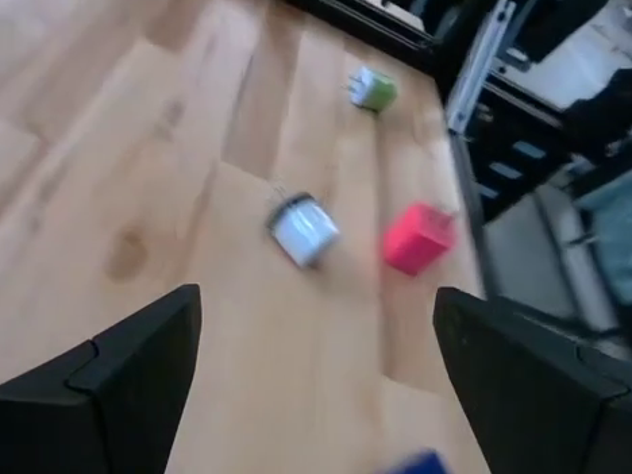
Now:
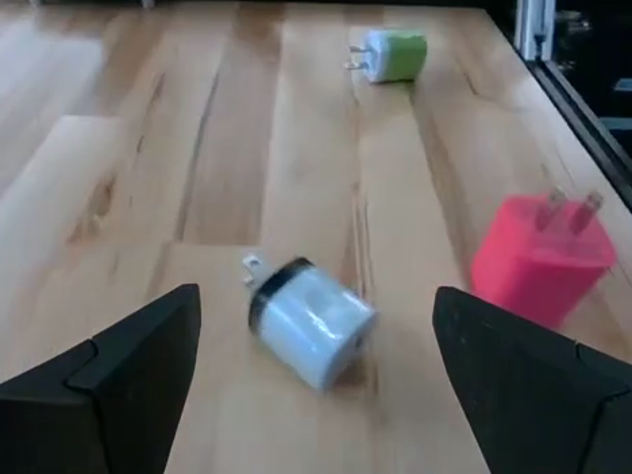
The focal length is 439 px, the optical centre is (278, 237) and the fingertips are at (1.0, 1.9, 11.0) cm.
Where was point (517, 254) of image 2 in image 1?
[415, 230]
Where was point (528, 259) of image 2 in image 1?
[419, 234]
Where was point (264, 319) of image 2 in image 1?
[282, 223]
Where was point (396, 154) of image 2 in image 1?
[359, 156]
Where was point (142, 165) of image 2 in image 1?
[199, 101]
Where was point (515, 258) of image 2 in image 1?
[412, 231]
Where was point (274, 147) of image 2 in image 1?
[287, 124]
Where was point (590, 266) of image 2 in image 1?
[443, 244]
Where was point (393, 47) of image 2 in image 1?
[375, 88]
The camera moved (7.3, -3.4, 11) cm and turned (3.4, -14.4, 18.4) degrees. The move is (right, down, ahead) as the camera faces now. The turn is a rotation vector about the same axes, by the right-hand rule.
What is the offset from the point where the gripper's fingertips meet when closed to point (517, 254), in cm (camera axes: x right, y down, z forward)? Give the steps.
Same point in image 1: (415, 230)
Lens distortion: small
Without the rotation = (415, 230) rotated by (-3.4, 14.4, -18.4) degrees = (540, 189)
Disparity in y = 189 − 254 = -65 px
Pixels from centre = 189 − 237 = -48 px
Depth = (focal length × move down − pixels from centre × move ahead) ÷ disparity = (439 × (-3.4) − (-48) × 11) ÷ (-65) = (-1492.6 − (-528)) ÷ (-65) = -964.6 ÷ (-65) = 14.8 cm
Right of the camera = (x − centre x) × depth ÷ focal length = (517 − 278) × 14.8 ÷ 439 = 8.1 cm
Down from the camera = (y − centre y) × depth ÷ focal length = (254 − 237) × 14.8 ÷ 439 = 0.6 cm
Offset = (right, down, depth) − fingertips = (8.1, 0.6, 14.8) − (1.0, 1.9, 11.0) = (7.1, -1.3, 3.8) cm
Is that point where the fingertips would close? no
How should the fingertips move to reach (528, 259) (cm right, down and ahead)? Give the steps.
Same point in image 1: (419, 234)
Lens distortion: small
Without the rotation = (419, 234) rotated by (-3.4, 14.4, -18.4) degrees = (547, 192)
Disparity in y = 192 − 259 = -67 px
Pixels from centre = 192 − 237 = -45 px
Depth = (focal length × move down − pixels from centre × move ahead) ÷ disparity = (439 × (-3.4) − (-45) × 11) ÷ (-67) = (-1492.6 − (-495)) ÷ (-67) = -997.6 ÷ (-67) = 14.9 cm
Right of the camera = (x − centre x) × depth ÷ focal length = (528 − 278) × 14.9 ÷ 439 = 8.5 cm
Down from the camera = (y − centre y) × depth ÷ focal length = (259 − 237) × 14.9 ÷ 439 = 0.7 cm
Offset = (right, down, depth) − fingertips = (8.5, 0.7, 14.9) − (1.0, 1.9, 11.0) = (7.5, -1.2, 3.9) cm
Is that point where the fingertips would close? no
